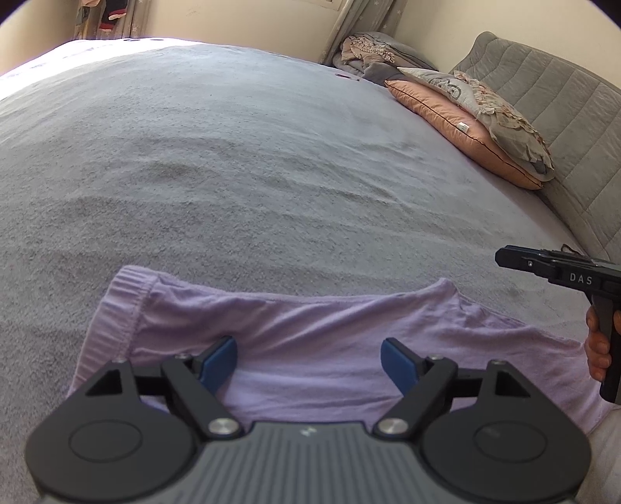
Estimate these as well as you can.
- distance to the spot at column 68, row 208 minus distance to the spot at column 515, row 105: -69 centimetres.
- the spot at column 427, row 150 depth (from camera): 57 centimetres.
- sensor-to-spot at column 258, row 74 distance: 62 centimetres.
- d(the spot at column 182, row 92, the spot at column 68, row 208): 35 centimetres.
